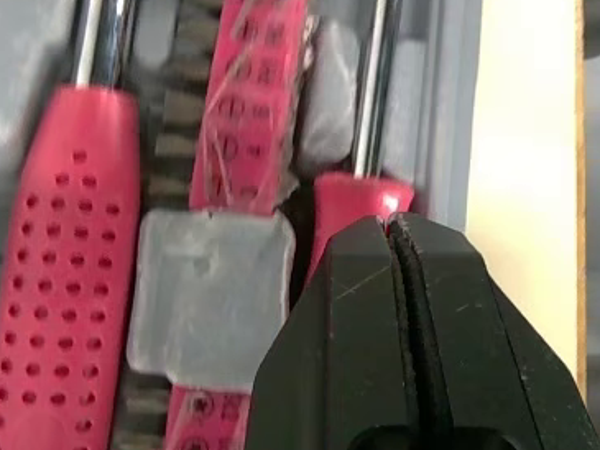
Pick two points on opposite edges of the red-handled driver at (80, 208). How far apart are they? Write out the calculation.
Real size ≈ 2.0 cm
Edge pixels: (17, 199), (139, 217)
Size in the image = √((139 − 17)² + (217 − 199)²) = 123 px
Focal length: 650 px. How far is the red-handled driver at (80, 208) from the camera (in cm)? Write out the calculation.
Depth = focal length × real size / size in the image = 650 × 2.0 / 123 = 10.6 cm
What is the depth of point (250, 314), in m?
0.115
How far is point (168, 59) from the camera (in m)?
0.126
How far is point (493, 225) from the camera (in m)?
0.142
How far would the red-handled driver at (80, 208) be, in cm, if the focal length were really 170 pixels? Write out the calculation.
Depth = focal length × real size / size in the image = 170 × 2.0 / 123 = 2.8 cm
